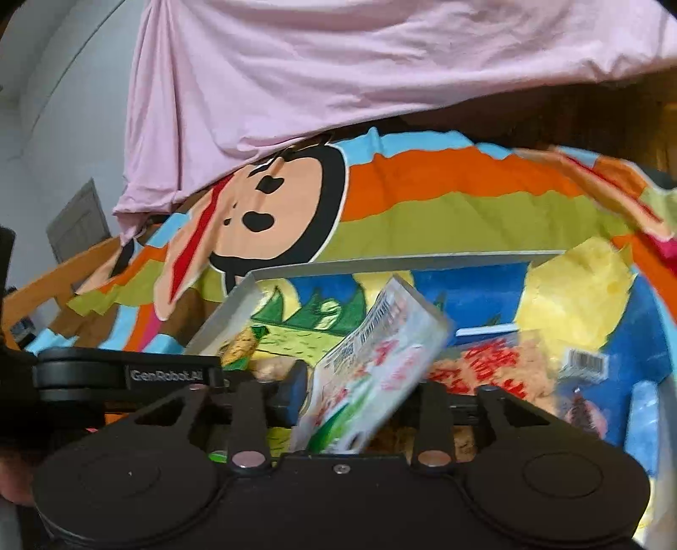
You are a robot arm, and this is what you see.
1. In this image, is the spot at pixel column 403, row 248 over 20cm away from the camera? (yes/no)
Yes
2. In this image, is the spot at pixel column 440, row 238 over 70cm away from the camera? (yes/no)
No
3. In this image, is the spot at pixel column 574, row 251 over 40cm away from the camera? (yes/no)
No
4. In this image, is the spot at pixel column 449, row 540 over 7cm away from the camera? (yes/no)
No
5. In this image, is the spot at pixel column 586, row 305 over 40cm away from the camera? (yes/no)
No
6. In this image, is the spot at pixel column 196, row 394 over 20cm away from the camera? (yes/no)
No
